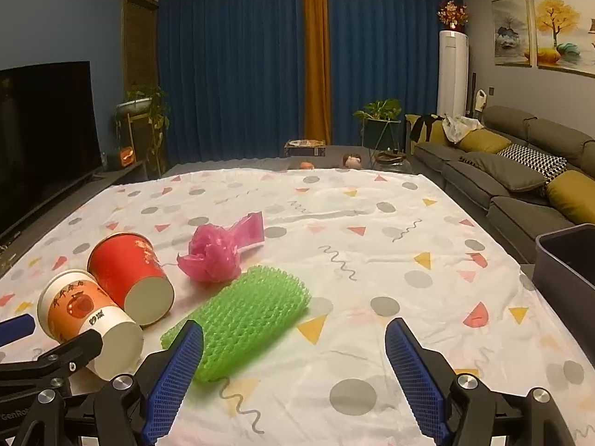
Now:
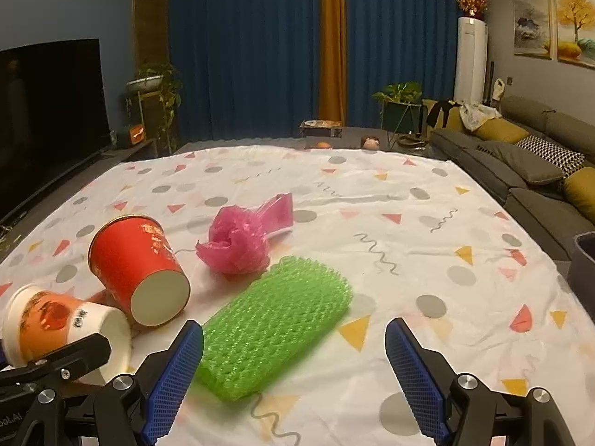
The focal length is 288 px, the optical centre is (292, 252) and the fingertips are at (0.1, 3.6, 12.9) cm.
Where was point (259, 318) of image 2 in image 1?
[225, 315]
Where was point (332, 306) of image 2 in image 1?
[290, 306]
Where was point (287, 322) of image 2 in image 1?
[248, 318]
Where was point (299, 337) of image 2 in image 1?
[259, 330]
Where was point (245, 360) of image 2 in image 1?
[212, 347]
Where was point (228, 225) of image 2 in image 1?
[204, 240]
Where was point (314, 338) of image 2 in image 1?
[273, 332]
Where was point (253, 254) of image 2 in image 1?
[225, 265]
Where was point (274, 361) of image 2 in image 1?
[238, 349]
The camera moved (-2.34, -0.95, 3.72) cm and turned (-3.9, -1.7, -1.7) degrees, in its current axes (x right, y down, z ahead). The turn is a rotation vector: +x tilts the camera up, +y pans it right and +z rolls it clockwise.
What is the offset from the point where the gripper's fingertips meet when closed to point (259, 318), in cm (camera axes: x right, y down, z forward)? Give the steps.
Same point in image 1: (225, 315)
Lens distortion: small
Corrected for the turn = (225, 315) rotated by (3.9, 1.7, 1.7) degrees = (233, 293)
Parallax in x = 233 - 259 = -26 px
Pixels from centre = 233 - 292 = -59 px
Depth = (focal length × move right - pixels from centre × move ahead) / parallax = (288 × (-2.34) - (-59) × 3.72) / (-26) = (-673.92 - (-219.48)) / (-26) = -454.44 / (-26) = 17.5 cm
Right of the camera = (x - centre x) × depth / focal length = (259 - 292) × 17.5 / 288 = -2.0 cm
Down from the camera = (y - centre y) × depth / focal length = (318 - 252) × 17.5 / 288 = 4.0 cm
Offset = (right, down, depth) - fingertips = (-2.0, 4.0, 17.5) - (0.1, 3.6, 12.9) = (-2.1, 0.4, 4.6) cm
Would closing now pinch that exact spot? no
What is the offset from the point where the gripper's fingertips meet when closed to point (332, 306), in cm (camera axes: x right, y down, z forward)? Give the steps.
Same point in image 1: (290, 306)
Lens distortion: small
Corrected for the turn = (290, 306) rotated by (3.9, 1.7, 1.7) degrees = (297, 286)
Parallax in x = 297 - 332 = -35 px
Pixels from centre = 297 - 292 = 5 px
Depth = (focal length × move right - pixels from centre × move ahead) / parallax = (288 × (-2.34) - 5 × 3.72) / (-35) = (-673.92 - 18.6) / (-35) = -692.52 / (-35) = 19.8 cm
Right of the camera = (x - centre x) × depth / focal length = (332 - 292) × 19.8 / 288 = 2.8 cm
Down from the camera = (y - centre y) × depth / focal length = (306 - 252) × 19.8 / 288 = 3.7 cm
Offset = (right, down, depth) - fingertips = (2.8, 3.7, 19.8) - (0.1, 3.6, 12.9) = (2.7, 0.1, 6.9) cm
Would closing now pinch that exact spot? no
